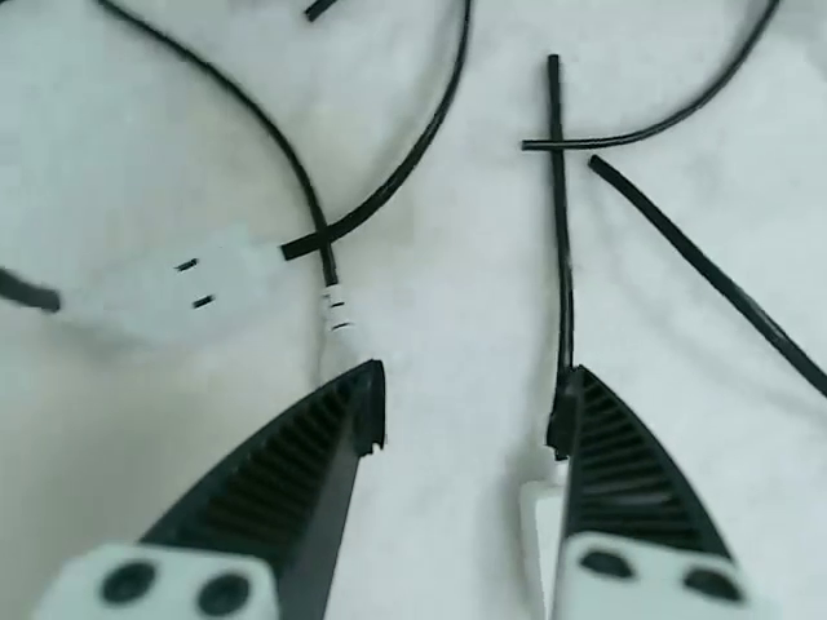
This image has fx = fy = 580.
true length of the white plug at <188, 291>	0.065 metres
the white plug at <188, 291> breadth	0.032 metres
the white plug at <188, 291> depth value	0.190 metres
